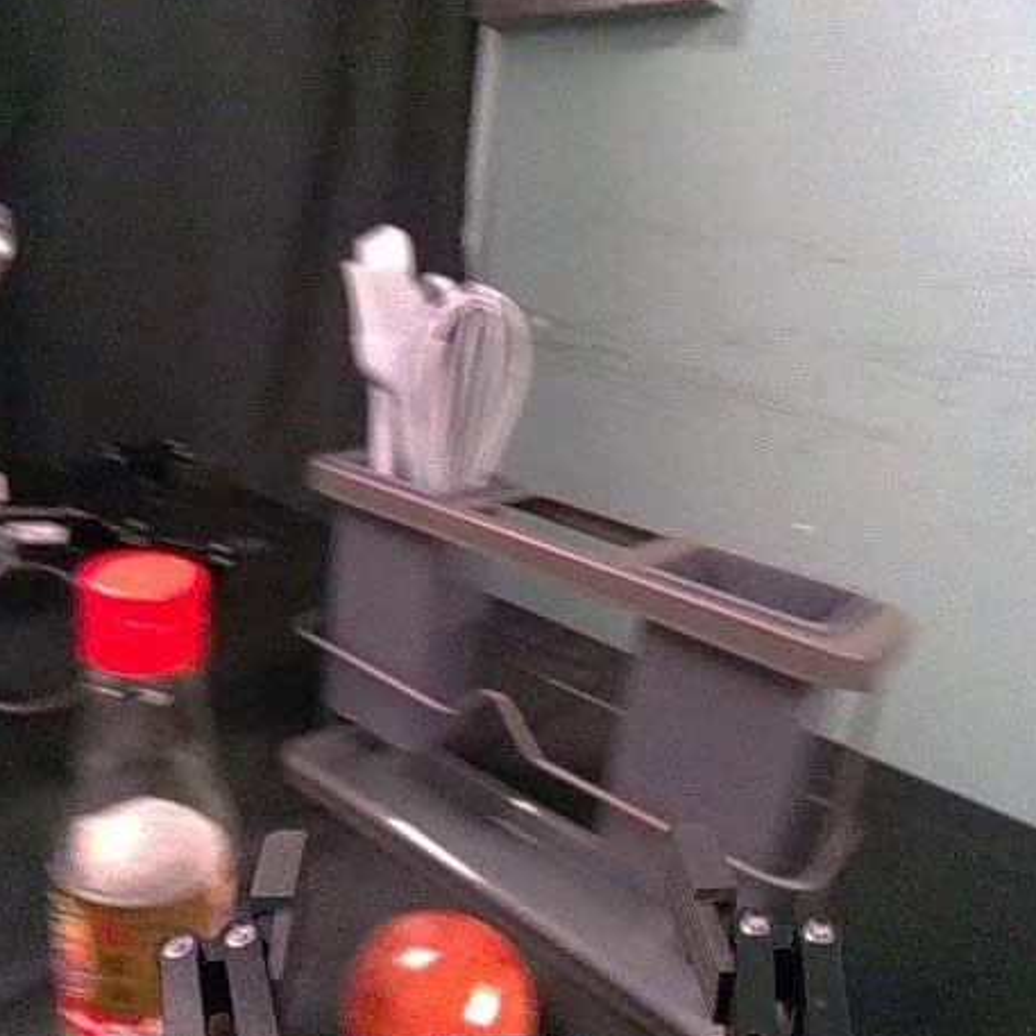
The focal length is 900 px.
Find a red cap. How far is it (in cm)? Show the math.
Pixel: (143, 604)
Edge pixels: (78, 614), (209, 614)
Size in pixels = 209 - 78 = 131 px
Physical size ≈ 3.1 cm
Depth = focal length * physical size / size in pixels = 900 * 3.1 / 131 = 21.3 cm
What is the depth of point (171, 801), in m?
0.23
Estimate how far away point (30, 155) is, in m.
0.77
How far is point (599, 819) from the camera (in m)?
0.44
